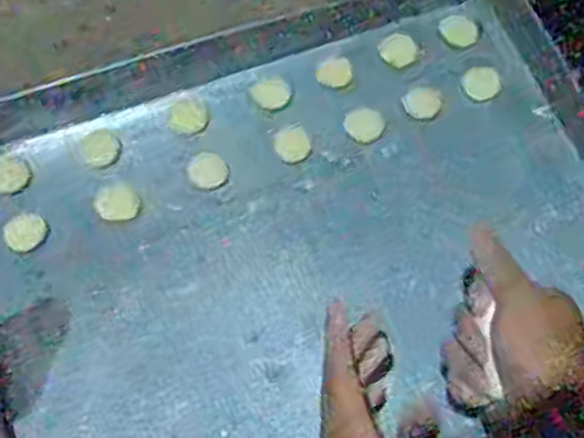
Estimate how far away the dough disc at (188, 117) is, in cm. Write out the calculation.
Endpoints: (168, 117), (209, 117)
True size ≈ 3.6 cm
Size in the image = 209 − 168 = 41 px
Focal length ≈ 840 px
Distance = focal length × true size / size in the image = 840 × 3.6 / 41 = 73.8 cm
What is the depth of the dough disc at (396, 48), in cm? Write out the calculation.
Endpoints: (378, 50), (419, 50)
True size ≈ 3.7 cm
Size in the image = 419 − 378 = 41 px
Distance = focal length × true size / size in the image = 840 × 3.7 / 41 = 75.8 cm
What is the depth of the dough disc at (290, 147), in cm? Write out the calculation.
Endpoints: (273, 145), (311, 145)
True size ≈ 3.3 cm
Size in the image = 311 − 273 = 38 px
Distance = focal length × true size / size in the image = 840 × 3.3 / 38 = 72.9 cm
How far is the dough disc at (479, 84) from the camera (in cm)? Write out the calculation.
Endpoints: (461, 84), (502, 85)
True size ≈ 3.7 cm
Size in the image = √((502 − 461)² + (85 − 84)²) = 41 px
Distance = focal length × true size / size in the image = 840 × 3.7 / 41 = 75.8 cm
